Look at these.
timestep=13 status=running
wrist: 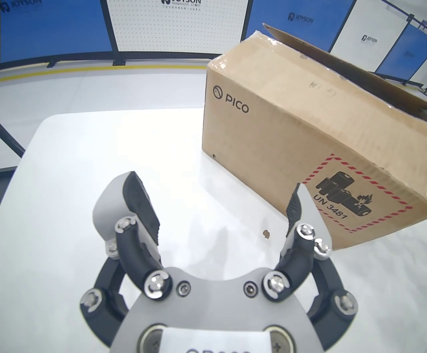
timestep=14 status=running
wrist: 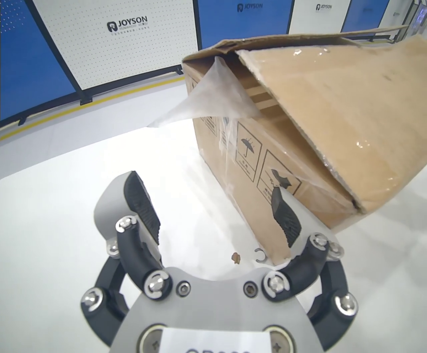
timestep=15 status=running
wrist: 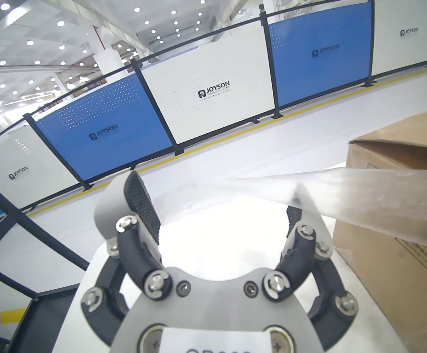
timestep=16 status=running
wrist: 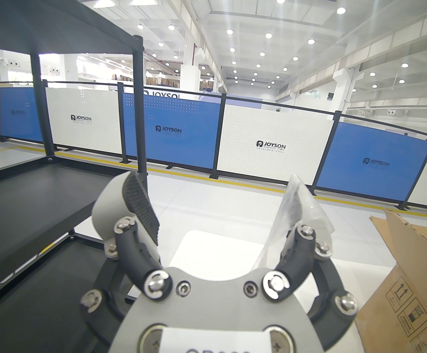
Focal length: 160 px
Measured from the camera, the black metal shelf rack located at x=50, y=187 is 0.353 m away.
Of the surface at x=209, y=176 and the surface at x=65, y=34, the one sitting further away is the surface at x=209, y=176.
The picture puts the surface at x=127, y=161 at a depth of 2.532 m.
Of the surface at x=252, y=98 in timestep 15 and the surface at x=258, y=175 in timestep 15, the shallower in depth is the surface at x=258, y=175 in timestep 15.
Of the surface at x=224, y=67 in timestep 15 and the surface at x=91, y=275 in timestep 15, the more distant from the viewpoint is the surface at x=224, y=67 in timestep 15.
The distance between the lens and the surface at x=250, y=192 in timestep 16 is 2.195 m.
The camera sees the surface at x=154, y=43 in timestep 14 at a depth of 1.708 m.
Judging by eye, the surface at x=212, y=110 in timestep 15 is 2.051 m from the camera.
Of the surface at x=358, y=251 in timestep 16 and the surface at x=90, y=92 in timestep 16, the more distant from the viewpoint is the surface at x=90, y=92 in timestep 16.
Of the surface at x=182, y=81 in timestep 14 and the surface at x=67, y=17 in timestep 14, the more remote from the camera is the surface at x=182, y=81 in timestep 14.
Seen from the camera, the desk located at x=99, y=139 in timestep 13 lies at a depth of 0.327 m.
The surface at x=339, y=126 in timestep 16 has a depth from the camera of 1.997 m.
